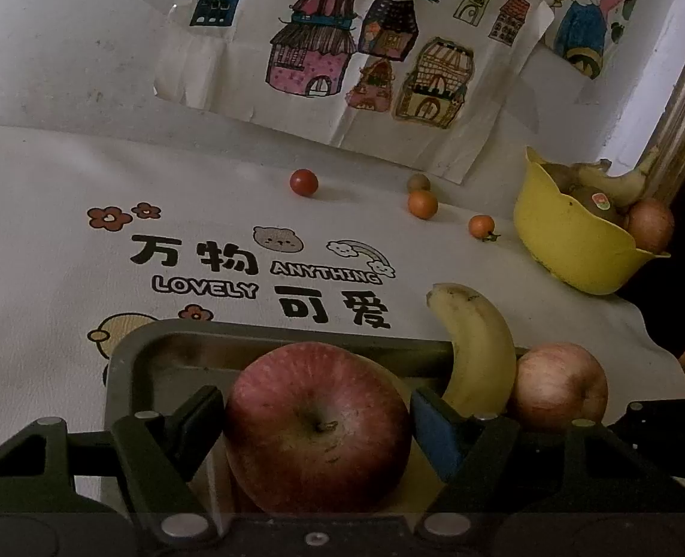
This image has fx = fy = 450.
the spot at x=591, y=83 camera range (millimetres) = 497
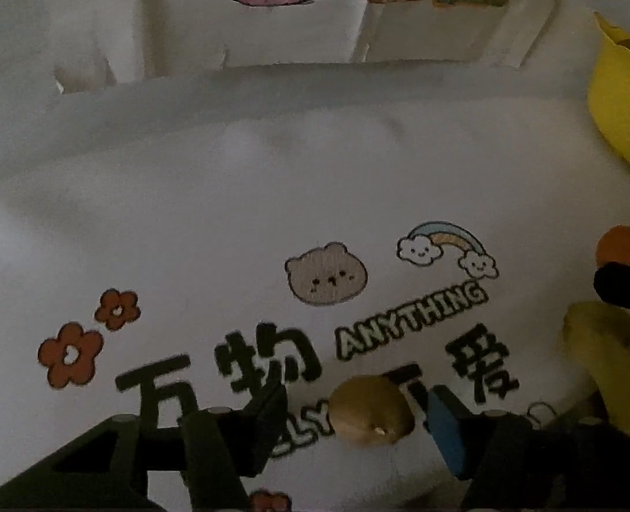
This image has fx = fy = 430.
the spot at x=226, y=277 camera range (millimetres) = 212
